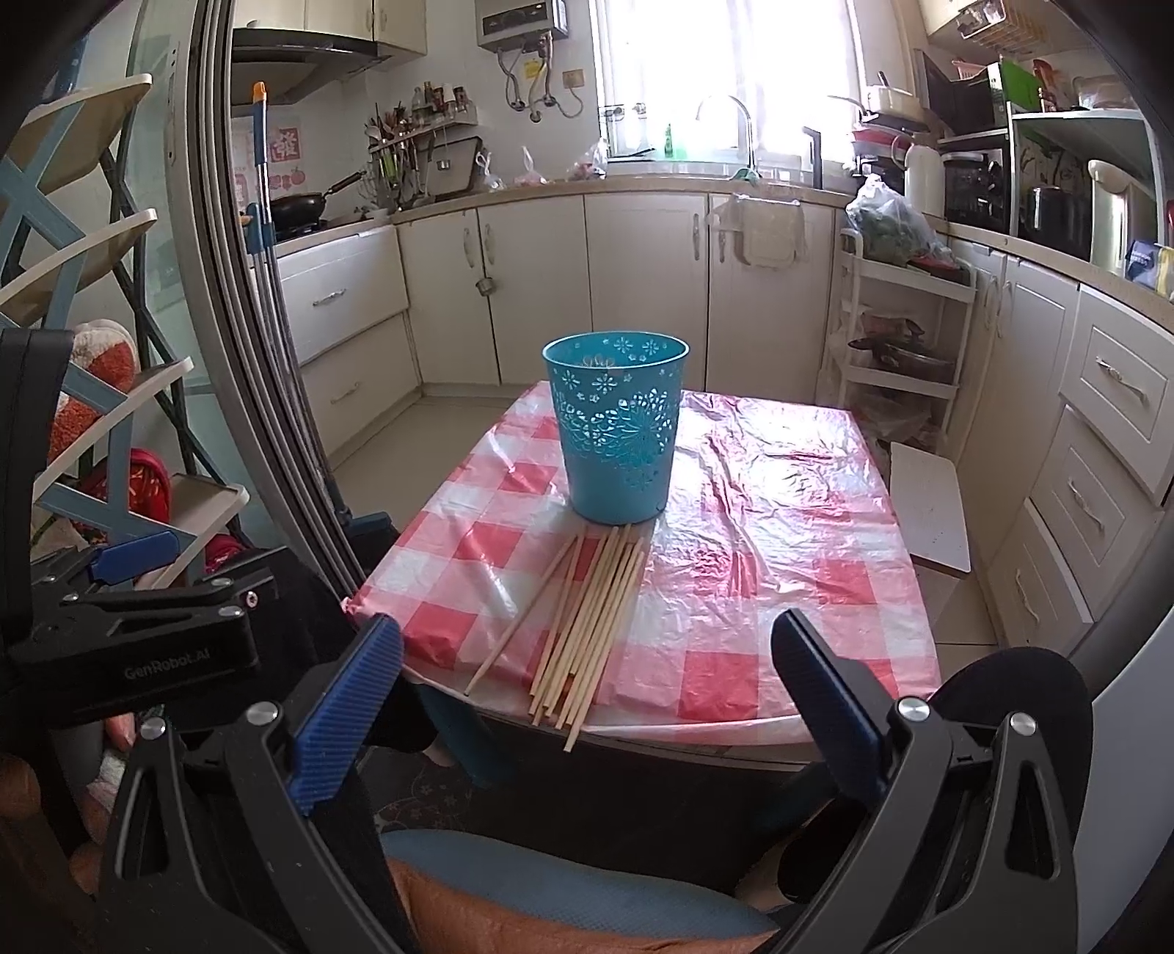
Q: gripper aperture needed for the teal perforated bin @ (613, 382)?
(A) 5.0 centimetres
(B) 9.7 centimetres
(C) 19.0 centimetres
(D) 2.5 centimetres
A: (B) 9.7 centimetres
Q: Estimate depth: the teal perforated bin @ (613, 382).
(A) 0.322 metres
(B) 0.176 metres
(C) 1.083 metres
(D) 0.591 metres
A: (A) 0.322 metres
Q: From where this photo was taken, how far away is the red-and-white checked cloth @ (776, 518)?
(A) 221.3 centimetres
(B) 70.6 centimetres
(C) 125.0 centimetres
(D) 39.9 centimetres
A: (D) 39.9 centimetres
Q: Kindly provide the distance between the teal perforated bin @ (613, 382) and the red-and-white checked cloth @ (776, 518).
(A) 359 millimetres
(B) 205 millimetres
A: (B) 205 millimetres
